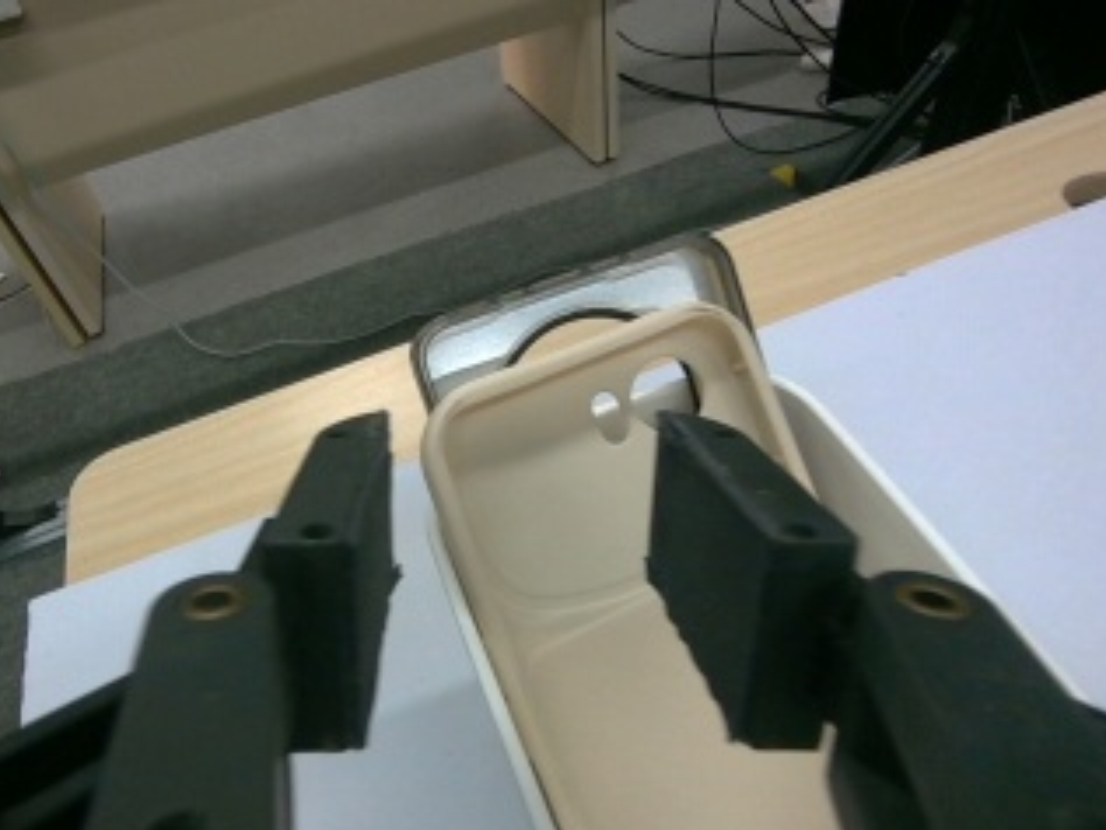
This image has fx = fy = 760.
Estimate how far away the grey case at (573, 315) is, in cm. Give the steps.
True span ≈ 7.8 cm
Edges: (414, 357), (735, 273)
Apparent span = √((735 - 414)² + (357 - 273)²) = 332 px
Depth = focal length × true span / apparent span = 760 × 7.8 / 332 = 17.9 cm
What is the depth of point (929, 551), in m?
0.149
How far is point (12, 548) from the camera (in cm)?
124.6
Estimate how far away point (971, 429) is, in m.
0.283
